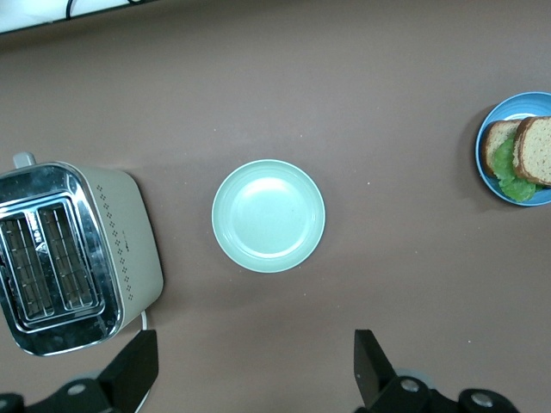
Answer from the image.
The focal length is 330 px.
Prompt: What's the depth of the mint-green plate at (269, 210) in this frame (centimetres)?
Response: I'd say 59.9 centimetres.

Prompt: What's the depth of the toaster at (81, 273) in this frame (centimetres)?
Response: I'd say 43.4 centimetres.

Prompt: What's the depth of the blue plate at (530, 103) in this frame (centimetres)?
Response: I'd say 58.9 centimetres.

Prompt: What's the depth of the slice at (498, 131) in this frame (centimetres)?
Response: I'd say 57.7 centimetres.

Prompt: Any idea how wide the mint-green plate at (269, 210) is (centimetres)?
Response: 19.8 centimetres or so.

